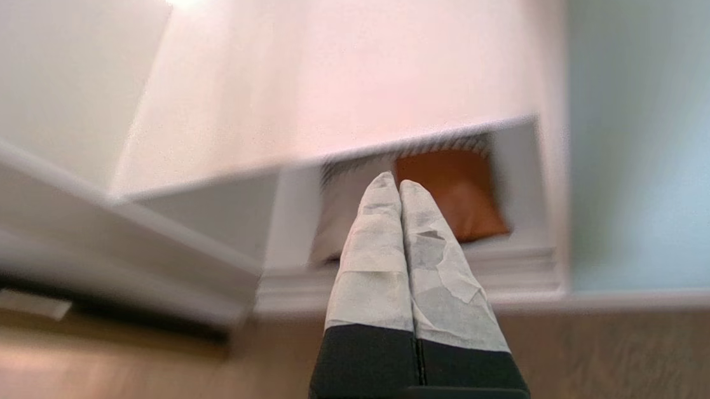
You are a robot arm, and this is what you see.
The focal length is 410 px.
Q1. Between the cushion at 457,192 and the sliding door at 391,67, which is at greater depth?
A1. The cushion.

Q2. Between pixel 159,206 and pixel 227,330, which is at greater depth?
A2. Pixel 227,330.

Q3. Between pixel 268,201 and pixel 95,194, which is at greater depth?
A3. Pixel 268,201.

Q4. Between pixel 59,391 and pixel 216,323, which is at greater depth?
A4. Pixel 59,391.

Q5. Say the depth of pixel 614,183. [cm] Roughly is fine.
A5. 41 cm.

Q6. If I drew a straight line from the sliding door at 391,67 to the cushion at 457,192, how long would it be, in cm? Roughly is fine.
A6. 35 cm.

